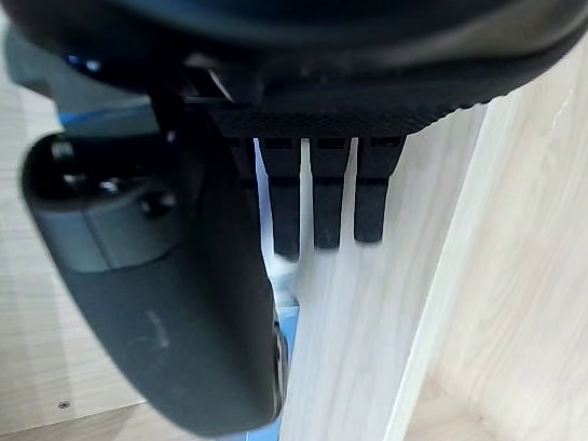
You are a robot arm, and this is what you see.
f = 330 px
Operator: How far from the camera would you say point (455, 413) is in centimetres? Number only.
Robot: 48.5
Operator: Which is nearest the camera out of point (40, 336) and point (536, 318)?
Robot: point (40, 336)
Operator: What's the camera's distance to point (349, 262) in centimetres? Number only.
Robot: 17.8
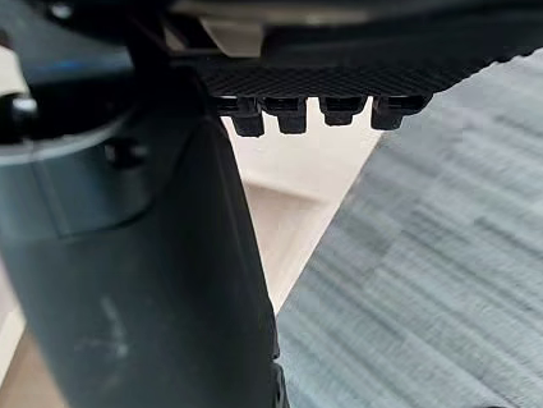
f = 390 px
Operator: How far from the camera would you say point (396, 40) is in centimetres? Number only.
Robot: 5.3
Operator: Which is nearest the camera out of point (294, 207) and point (519, 347)?
Robot: point (519, 347)
Operator: What's the camera's distance to point (327, 394) in centimetres? Number only.
Robot: 64.3
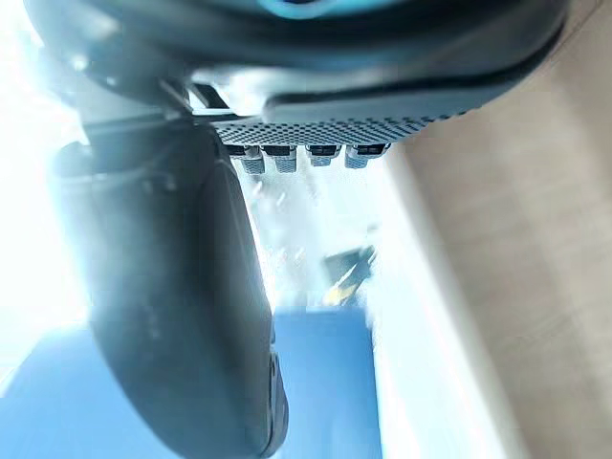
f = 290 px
Operator: How far from the camera would you say point (113, 120) is in centimetres? Number only.
Robot: 4.8
Operator: What's the camera's distance to point (216, 354) in centimetres? Number only.
Robot: 6.0
